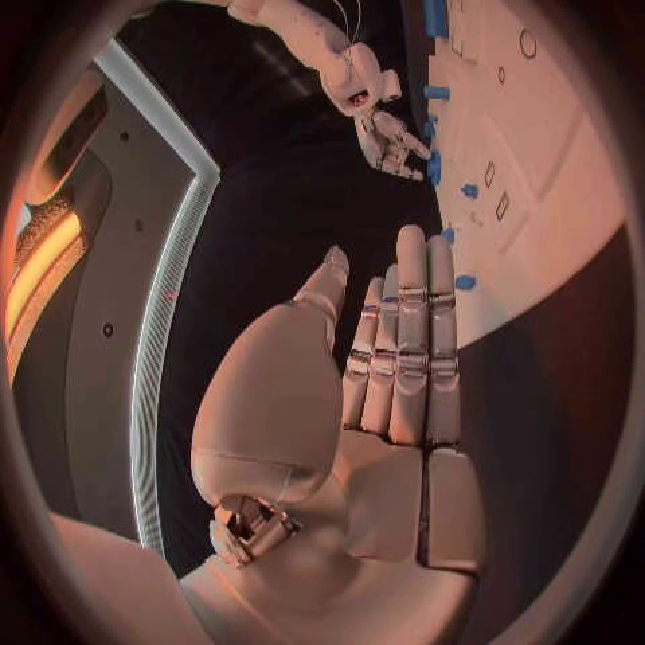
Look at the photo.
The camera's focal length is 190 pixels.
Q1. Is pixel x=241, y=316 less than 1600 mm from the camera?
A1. Yes

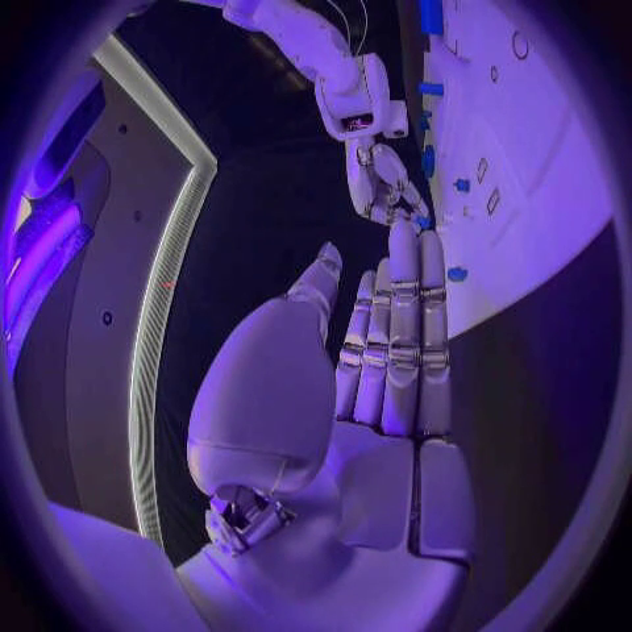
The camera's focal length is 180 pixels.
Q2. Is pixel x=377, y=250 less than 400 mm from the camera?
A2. No

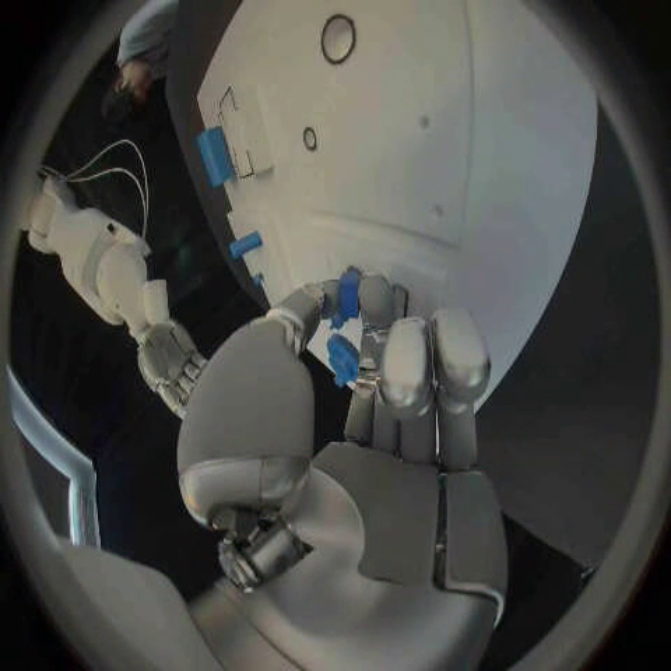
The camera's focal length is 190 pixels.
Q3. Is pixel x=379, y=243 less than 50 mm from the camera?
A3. No

